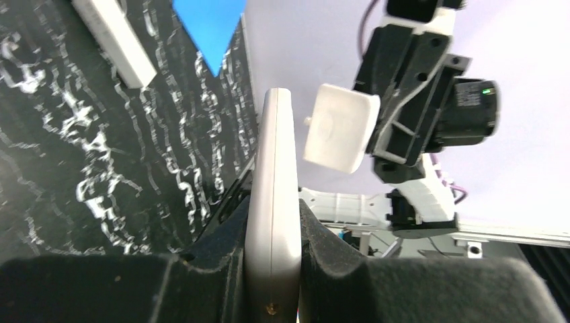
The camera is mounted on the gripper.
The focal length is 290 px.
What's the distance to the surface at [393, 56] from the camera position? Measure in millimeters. About 217 mm from the camera.
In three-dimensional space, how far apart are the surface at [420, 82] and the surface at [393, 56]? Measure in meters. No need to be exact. They're about 0.03 m apart.
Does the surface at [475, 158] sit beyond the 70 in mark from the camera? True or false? false
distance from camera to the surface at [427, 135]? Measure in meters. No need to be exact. Roughly 0.23 m.
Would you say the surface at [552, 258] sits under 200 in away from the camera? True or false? true
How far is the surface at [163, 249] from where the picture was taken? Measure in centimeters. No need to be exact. 42 cm, roughly.
